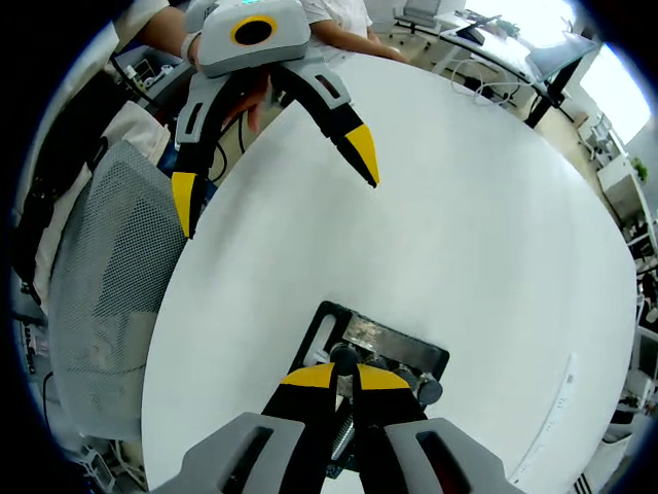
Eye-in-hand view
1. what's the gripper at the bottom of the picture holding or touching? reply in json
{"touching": "a small dark round-topped part at the black tray"}
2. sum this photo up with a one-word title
robotics
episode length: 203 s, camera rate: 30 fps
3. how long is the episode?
the episode is 203 seconds long.
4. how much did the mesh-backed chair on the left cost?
can't tell from the photo
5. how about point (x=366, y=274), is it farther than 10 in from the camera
No
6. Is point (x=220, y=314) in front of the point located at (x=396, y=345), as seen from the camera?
No
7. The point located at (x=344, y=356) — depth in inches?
~4.7 in
